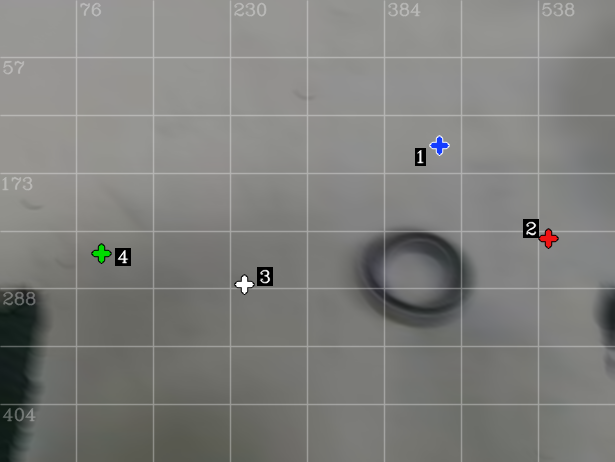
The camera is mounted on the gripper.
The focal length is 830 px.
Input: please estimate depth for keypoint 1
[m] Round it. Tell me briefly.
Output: It's 0.18 m away.
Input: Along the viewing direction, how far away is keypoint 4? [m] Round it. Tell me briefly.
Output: 0.16 m, roughly.
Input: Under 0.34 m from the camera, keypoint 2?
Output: Yes
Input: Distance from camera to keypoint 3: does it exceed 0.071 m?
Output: Yes
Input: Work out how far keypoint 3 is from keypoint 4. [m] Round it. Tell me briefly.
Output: It comes to 0.03 m.
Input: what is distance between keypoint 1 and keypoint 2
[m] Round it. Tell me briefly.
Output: Somewhere around 0.03 m.
